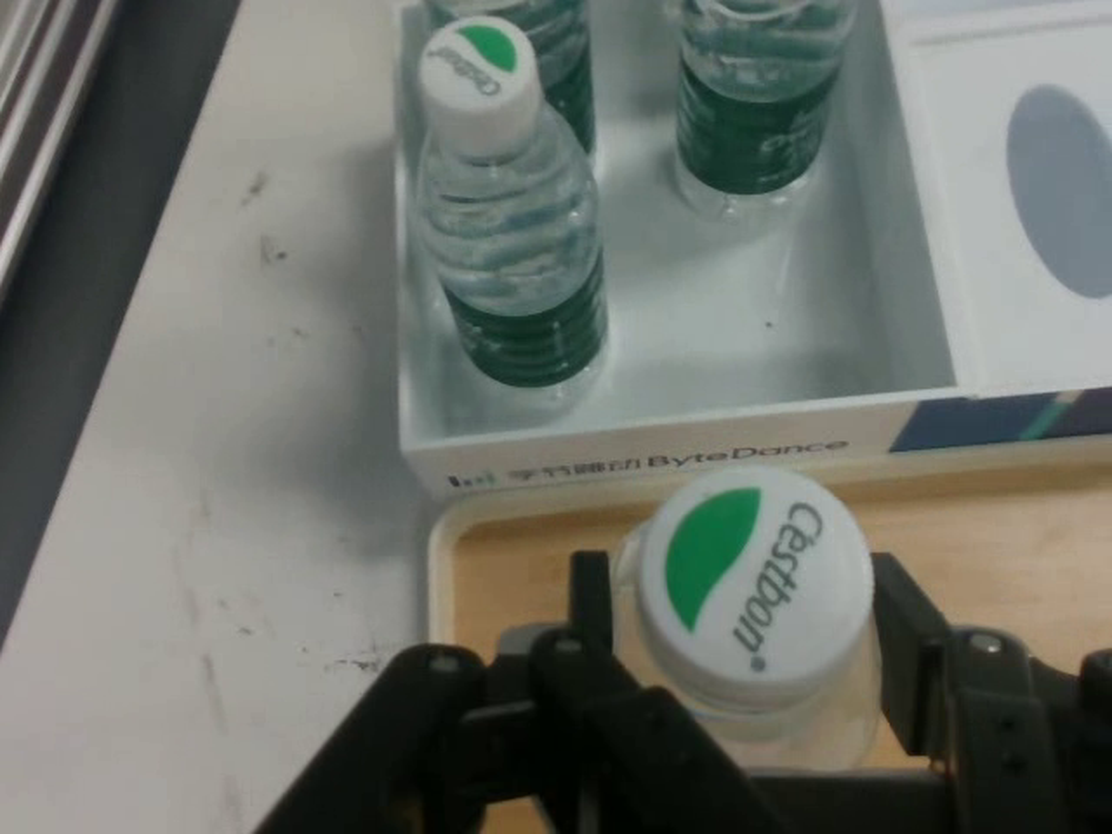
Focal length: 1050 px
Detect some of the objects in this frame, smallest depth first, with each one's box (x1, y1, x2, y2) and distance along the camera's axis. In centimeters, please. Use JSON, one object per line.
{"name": "white box", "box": [396, 0, 1112, 495], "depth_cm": 39.9}
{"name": "wooden tray", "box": [429, 455, 1112, 832], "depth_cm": 40.3}

